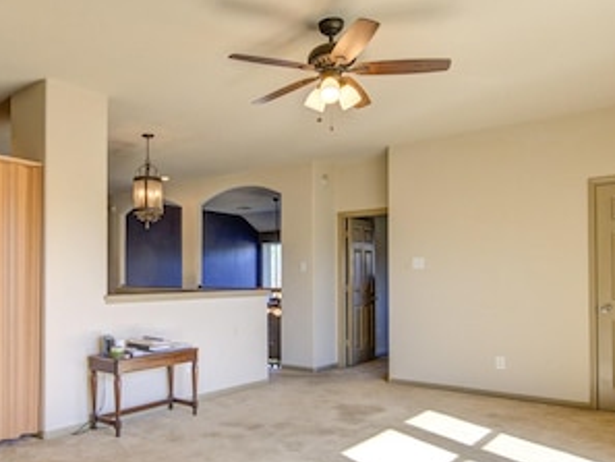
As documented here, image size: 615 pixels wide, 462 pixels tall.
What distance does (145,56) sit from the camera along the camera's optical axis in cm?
366

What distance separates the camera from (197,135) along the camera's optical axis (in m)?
5.70

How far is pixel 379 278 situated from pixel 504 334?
2.99 m

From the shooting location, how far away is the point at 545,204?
18.6ft

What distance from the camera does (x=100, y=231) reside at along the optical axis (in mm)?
4254

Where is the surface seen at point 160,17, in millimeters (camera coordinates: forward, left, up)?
(3131, 853, 1206)

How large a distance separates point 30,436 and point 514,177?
15.9 ft

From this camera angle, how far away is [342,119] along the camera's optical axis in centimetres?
539

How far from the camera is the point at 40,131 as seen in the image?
393cm

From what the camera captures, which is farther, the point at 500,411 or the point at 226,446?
the point at 500,411

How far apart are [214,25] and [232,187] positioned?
4.64 metres

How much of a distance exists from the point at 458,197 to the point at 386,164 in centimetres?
111

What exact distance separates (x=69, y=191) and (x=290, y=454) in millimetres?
2487

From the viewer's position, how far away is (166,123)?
5.23 m

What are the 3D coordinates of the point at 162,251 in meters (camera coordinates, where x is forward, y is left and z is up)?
(10.53, 2.86, -0.41)

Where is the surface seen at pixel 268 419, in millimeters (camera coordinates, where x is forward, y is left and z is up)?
(4509, 350, -1531)

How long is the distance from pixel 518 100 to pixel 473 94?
482 millimetres

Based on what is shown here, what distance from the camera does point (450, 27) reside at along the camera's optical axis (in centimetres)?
356

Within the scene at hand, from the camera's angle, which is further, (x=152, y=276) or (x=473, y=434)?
(x=152, y=276)

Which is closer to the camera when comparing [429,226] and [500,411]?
[500,411]

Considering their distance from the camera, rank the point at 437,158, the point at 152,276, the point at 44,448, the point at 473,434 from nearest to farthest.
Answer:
1. the point at 44,448
2. the point at 473,434
3. the point at 437,158
4. the point at 152,276

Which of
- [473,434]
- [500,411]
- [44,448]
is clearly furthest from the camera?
[500,411]

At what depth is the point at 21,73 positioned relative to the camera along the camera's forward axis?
3.74m
